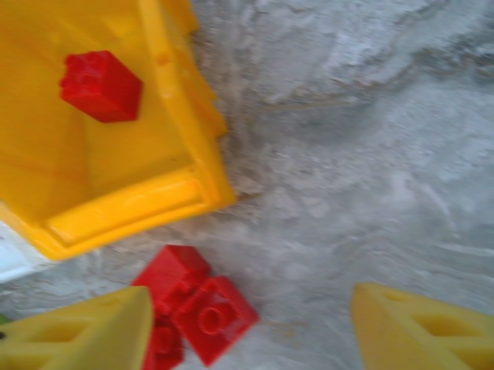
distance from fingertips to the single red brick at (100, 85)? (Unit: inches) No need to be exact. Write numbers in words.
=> seven inches
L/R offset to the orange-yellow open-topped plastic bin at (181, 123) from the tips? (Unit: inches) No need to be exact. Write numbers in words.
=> left one inch
